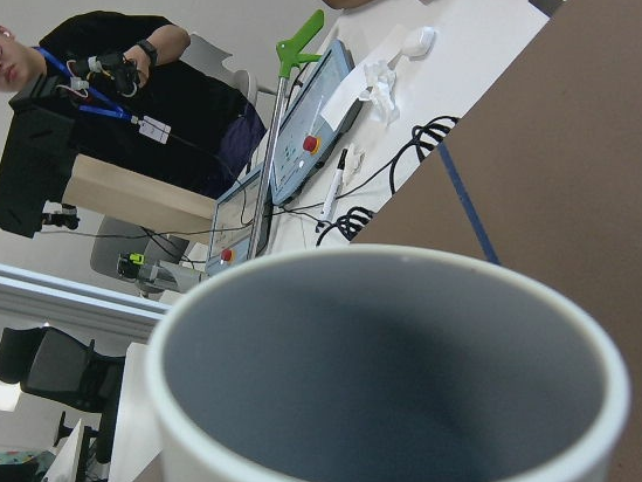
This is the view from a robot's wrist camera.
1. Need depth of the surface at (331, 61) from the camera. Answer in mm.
1041 mm
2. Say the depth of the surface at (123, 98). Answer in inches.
60.3 in
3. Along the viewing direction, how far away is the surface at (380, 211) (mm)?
622 mm
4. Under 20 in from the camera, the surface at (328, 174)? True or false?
false
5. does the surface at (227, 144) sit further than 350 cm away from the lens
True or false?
false
